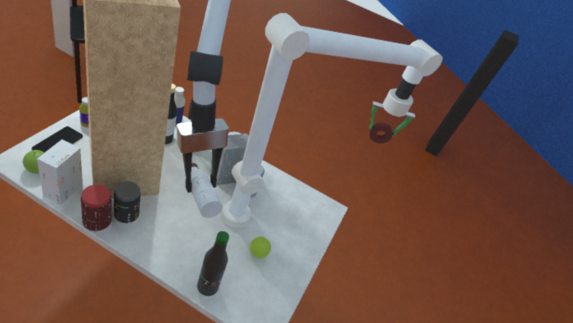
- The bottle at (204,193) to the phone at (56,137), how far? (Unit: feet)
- I get 2.3 feet.
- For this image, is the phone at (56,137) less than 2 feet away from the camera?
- no
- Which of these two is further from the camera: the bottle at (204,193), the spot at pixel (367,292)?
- That's the spot at pixel (367,292).
